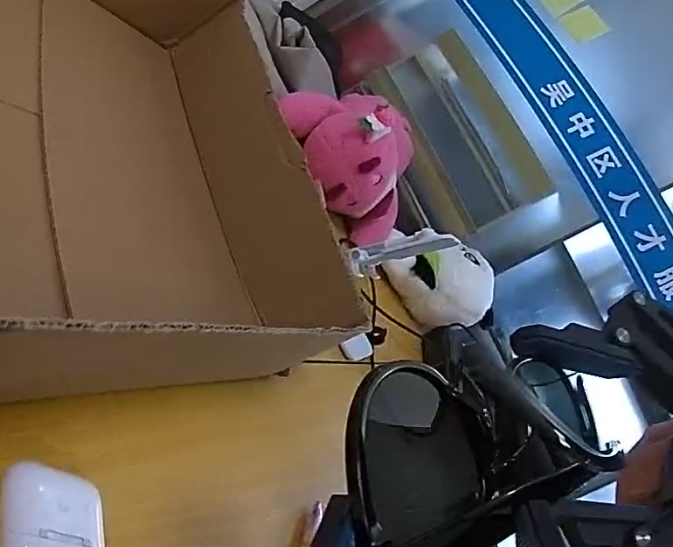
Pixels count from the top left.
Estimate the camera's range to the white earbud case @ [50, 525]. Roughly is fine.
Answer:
It's 6 inches away.
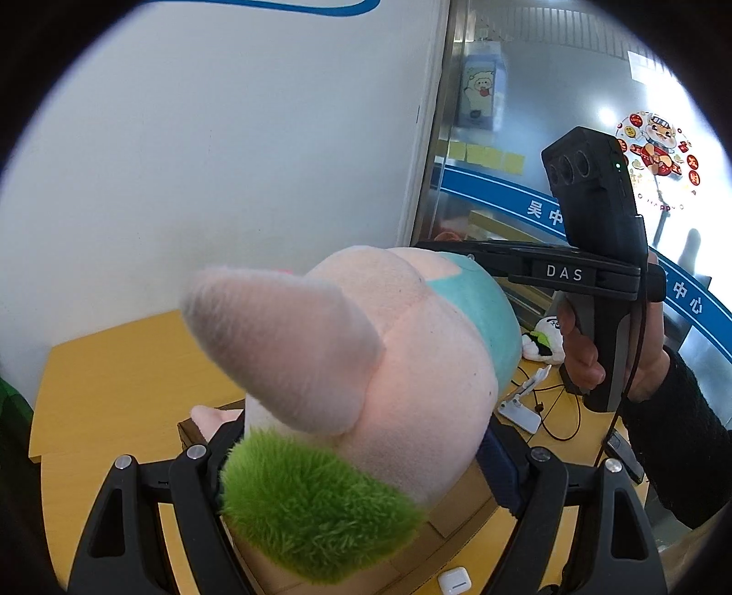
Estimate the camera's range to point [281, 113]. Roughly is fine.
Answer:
It's 21 inches away.
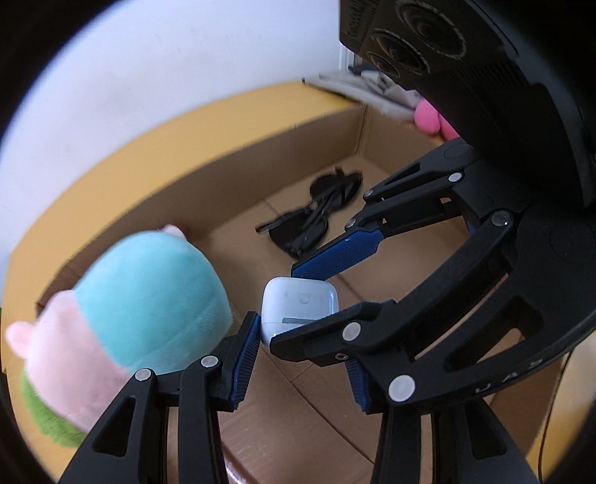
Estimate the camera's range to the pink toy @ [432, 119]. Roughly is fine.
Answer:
It's 13 inches away.
